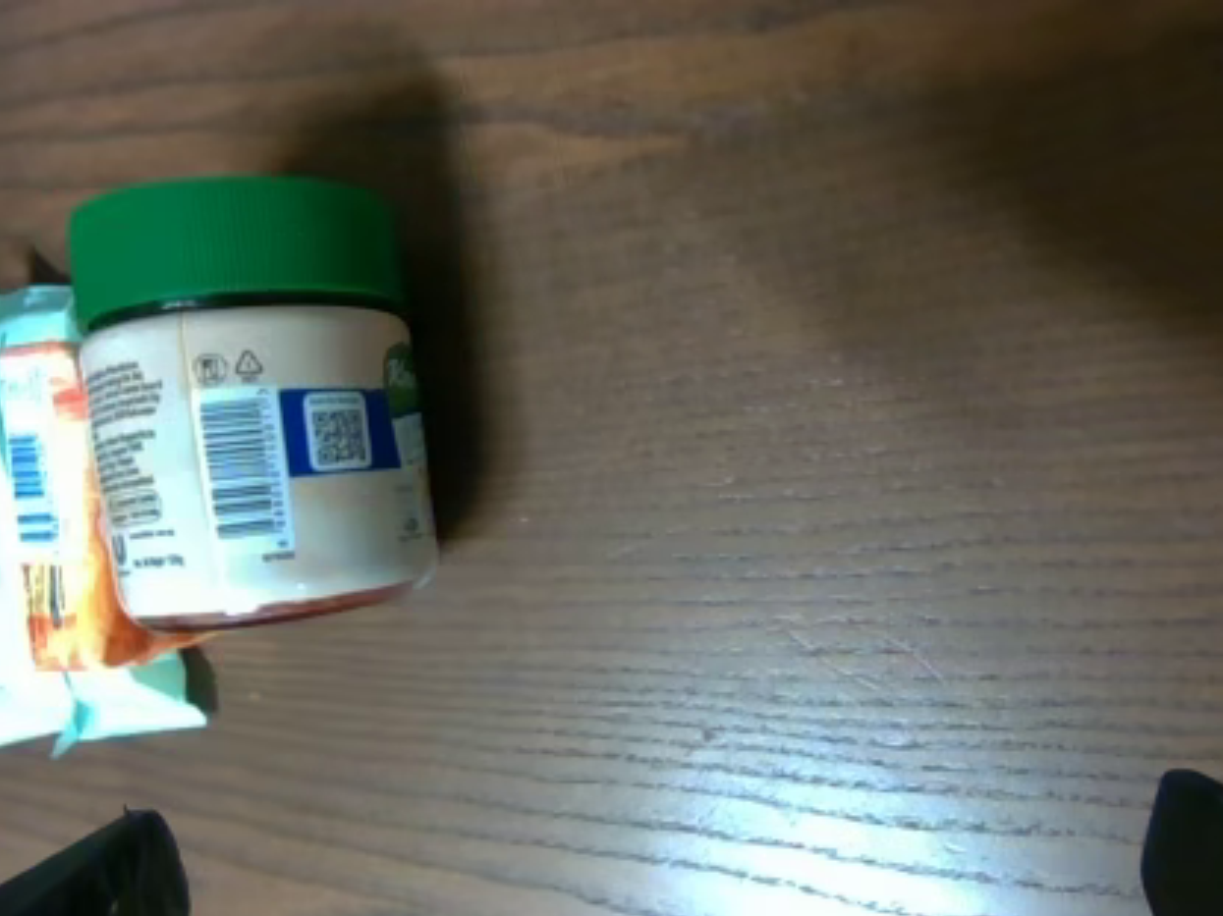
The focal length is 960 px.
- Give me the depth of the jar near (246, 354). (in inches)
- 7.1 in
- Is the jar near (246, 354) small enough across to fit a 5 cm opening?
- no
